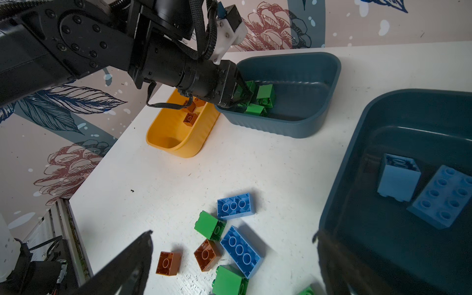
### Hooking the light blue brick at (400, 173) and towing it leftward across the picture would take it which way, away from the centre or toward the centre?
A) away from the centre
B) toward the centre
B

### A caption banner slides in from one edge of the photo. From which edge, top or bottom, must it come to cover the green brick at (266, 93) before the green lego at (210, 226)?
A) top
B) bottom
A

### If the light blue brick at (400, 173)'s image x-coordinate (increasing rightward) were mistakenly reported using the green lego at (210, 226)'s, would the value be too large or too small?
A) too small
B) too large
A

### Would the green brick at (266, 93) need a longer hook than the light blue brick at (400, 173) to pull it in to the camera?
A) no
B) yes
B

